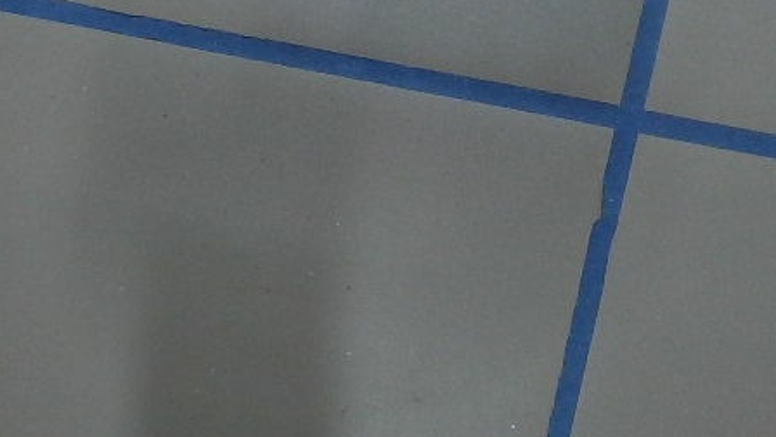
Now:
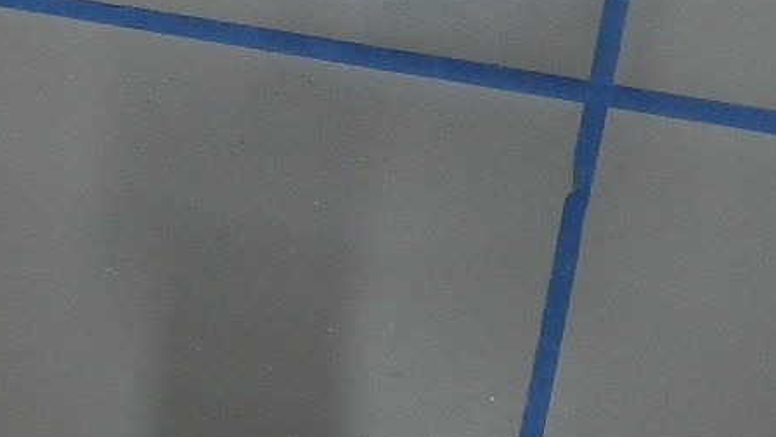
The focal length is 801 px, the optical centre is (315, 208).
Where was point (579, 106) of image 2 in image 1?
[608, 131]
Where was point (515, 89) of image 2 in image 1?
[544, 112]
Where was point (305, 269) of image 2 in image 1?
[324, 291]
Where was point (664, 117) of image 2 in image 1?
[695, 144]
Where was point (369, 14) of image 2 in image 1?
[396, 31]
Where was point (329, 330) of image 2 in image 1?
[348, 354]
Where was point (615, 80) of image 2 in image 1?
[647, 106]
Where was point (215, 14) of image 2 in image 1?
[236, 27]
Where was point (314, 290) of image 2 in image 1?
[333, 313]
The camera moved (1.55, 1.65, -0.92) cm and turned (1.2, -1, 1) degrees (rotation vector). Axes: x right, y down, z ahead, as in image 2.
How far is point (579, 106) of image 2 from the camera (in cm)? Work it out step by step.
Same point in image 1: (608, 131)
Lens distortion: small
With the camera's turn undone = (608, 131) rotated by (-1.2, 1, -1) degrees = (622, 142)
Parallax in x = 622 - 579 = 43 px
Pixels from centre = 622 - 315 = 307 px
Depth = (focal length * move right - pixels from centre * move ahead) / parallax = (801 * 1.55 - 307 * (-0.92)) / 43 = (1241.55 - (-282.44)) / 43 = 1523.99 / 43 = 35.4 cm
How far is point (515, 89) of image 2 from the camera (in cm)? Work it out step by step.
Same point in image 1: (544, 112)
Lens distortion: small
With the camera's turn undone = (544, 112) rotated by (-1.2, 1, -1) degrees = (557, 124)
Parallax in x = 557 - 515 = 42 px
Pixels from centre = 557 - 315 = 242 px
Depth = (focal length * move right - pixels from centre * move ahead) / parallax = (801 * 1.55 - 242 * (-0.92)) / 42 = (1241.55 - (-222.64)) / 42 = 1464.19 / 42 = 34.9 cm
